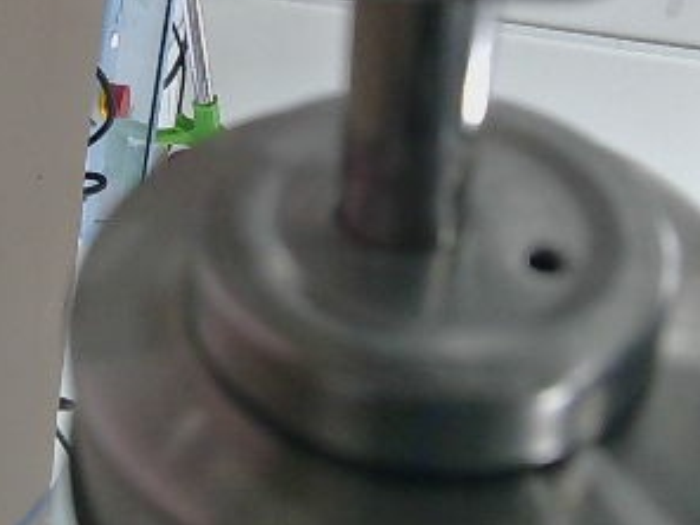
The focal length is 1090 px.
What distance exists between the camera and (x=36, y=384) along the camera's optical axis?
0.62 metres

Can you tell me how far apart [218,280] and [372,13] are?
35mm

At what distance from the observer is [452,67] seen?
12.1cm

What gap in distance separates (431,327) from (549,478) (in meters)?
0.02

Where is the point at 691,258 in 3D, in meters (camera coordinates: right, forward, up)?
(0.042, 0.141, 0.001)

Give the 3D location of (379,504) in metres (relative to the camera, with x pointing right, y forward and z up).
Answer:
(0.003, 0.119, -0.025)

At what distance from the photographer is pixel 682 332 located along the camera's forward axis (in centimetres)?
13.4

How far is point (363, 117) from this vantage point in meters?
0.12

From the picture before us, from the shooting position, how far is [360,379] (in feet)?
0.38

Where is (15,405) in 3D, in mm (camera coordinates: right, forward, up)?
(-182, 590, -78)

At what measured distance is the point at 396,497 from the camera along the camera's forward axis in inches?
4.71

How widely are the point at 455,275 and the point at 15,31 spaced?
1.343 feet

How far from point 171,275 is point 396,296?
0.094 feet

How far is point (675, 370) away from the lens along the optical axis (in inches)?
5.17

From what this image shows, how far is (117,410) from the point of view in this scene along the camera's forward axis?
0.12 meters

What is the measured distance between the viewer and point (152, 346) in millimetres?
129

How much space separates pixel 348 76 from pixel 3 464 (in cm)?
51.9

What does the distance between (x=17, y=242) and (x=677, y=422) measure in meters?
0.47
